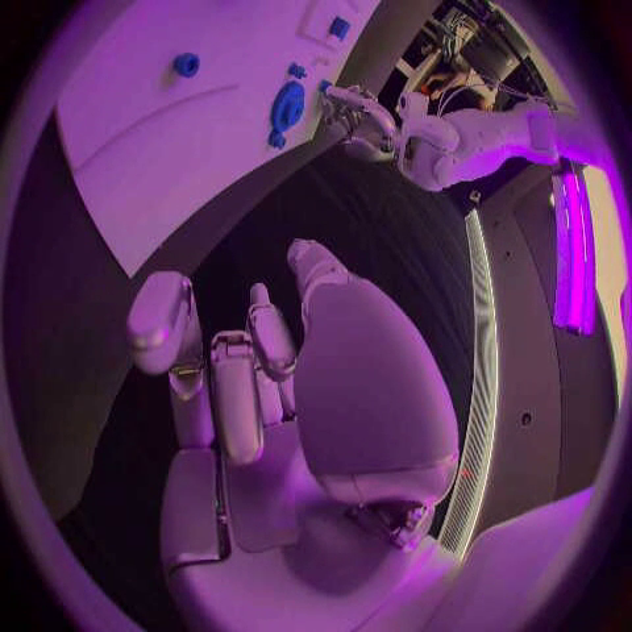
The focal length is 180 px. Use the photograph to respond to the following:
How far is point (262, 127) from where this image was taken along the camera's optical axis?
0.168m

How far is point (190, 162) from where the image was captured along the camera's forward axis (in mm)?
116

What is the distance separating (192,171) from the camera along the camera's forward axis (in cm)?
12.6

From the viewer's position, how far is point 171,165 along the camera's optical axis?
9.9 centimetres

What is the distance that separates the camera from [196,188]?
0.145m

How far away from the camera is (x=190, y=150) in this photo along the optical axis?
0.351 feet

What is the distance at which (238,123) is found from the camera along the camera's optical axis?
0.135 meters

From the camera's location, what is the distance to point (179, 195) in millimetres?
128

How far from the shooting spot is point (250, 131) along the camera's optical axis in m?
0.158

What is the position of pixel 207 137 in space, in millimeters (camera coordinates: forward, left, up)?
(114, 94, 129)

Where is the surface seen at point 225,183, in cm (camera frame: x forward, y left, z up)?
(18.4, 10.6, 13.1)
